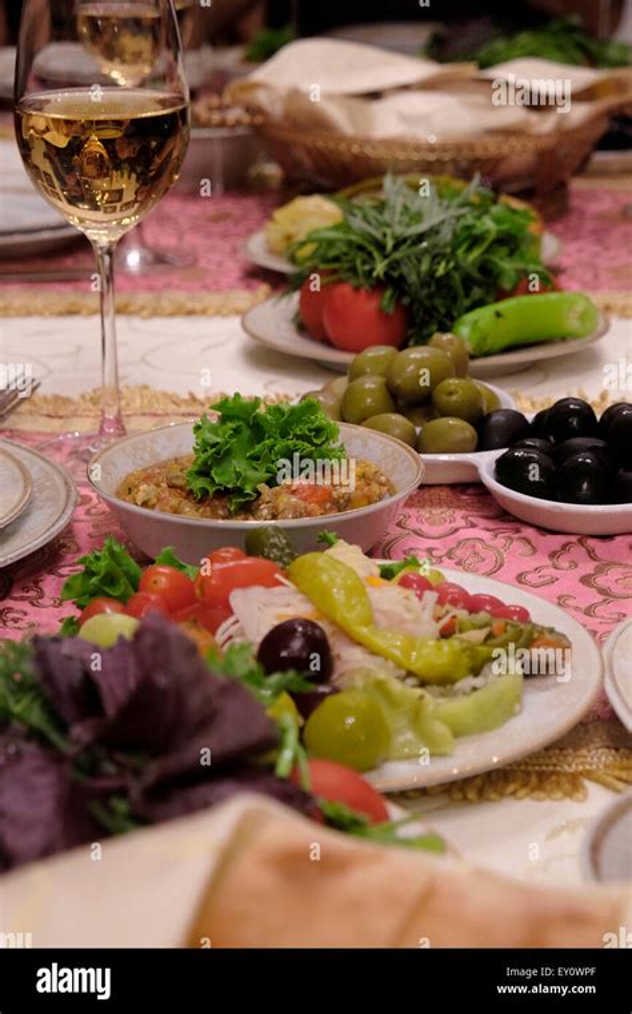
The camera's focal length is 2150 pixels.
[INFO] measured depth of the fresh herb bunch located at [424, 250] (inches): 57.2
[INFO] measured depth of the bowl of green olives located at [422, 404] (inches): 51.2
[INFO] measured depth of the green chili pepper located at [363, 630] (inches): 37.6
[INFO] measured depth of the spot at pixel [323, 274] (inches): 58.1
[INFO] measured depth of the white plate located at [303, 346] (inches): 57.5
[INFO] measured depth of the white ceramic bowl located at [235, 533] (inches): 42.6
